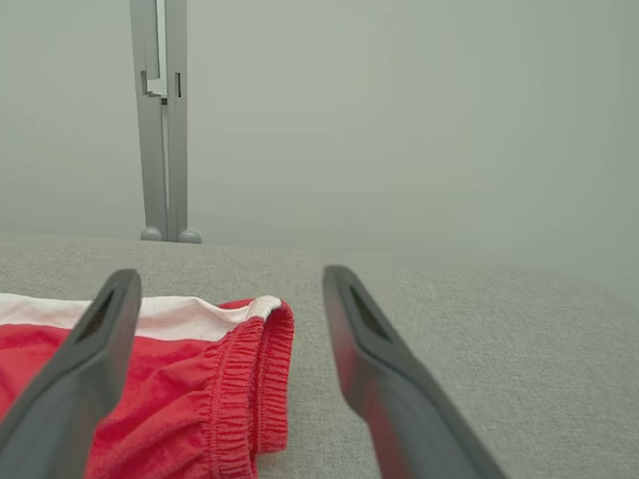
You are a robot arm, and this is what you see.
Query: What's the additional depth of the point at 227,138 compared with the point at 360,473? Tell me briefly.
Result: Roughly 451mm farther from the camera.
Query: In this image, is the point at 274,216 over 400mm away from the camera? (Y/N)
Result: Y.
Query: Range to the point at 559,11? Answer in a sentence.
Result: Its depth is about 683mm.
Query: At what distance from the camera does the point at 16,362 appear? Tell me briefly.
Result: Roughly 234mm from the viewpoint.
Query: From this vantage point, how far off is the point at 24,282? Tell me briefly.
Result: Looks like 354mm.
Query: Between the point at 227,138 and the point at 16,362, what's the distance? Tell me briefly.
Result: 531mm or so.
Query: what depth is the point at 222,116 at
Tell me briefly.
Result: 694mm from the camera.
